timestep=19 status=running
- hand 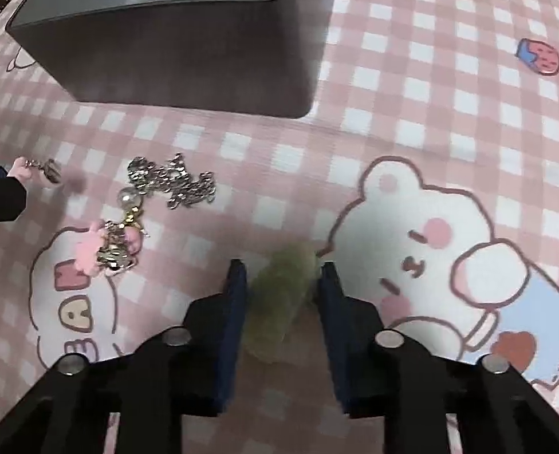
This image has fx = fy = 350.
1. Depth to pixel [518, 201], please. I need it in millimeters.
125 mm, roughly.
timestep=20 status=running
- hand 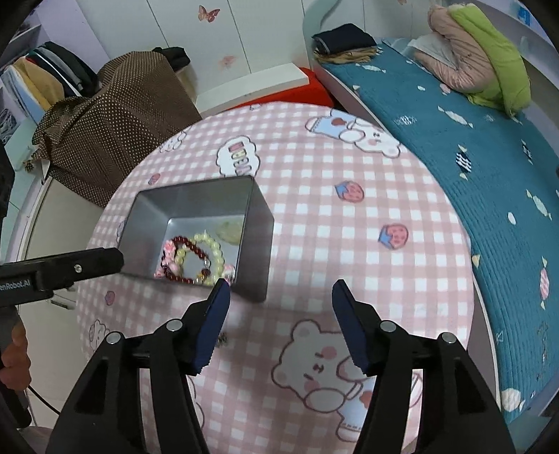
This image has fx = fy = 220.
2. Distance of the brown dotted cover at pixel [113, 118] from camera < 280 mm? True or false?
false
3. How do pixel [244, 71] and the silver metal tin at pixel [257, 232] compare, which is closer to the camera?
The silver metal tin at pixel [257, 232].
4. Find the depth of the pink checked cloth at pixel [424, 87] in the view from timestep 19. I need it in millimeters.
I'd say 143 mm.
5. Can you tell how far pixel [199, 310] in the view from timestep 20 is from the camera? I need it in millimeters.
Roughly 87 mm from the viewpoint.
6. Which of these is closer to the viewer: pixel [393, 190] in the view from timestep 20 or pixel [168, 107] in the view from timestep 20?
Pixel [393, 190] in the view from timestep 20 is nearer.
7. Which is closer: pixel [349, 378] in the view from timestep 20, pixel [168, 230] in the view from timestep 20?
It's pixel [349, 378] in the view from timestep 20.
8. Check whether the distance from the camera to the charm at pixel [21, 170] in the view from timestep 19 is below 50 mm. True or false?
false
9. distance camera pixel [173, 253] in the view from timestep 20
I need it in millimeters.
Looks like 229 mm.
